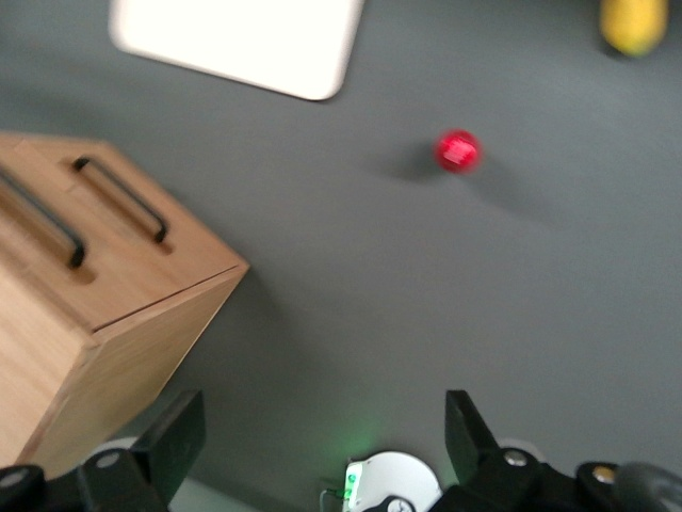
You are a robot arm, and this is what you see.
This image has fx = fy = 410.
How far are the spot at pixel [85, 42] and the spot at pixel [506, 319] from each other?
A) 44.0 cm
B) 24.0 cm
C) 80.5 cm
C) 80.5 cm

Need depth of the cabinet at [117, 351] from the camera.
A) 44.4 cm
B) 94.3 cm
A) 44.4 cm

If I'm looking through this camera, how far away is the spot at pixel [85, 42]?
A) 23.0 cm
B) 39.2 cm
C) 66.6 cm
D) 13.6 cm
C) 66.6 cm

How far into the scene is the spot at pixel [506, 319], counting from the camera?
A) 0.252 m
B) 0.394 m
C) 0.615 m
C) 0.615 m

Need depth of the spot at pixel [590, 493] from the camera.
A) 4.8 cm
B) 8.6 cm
B) 8.6 cm

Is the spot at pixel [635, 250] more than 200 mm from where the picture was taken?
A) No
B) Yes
B) Yes

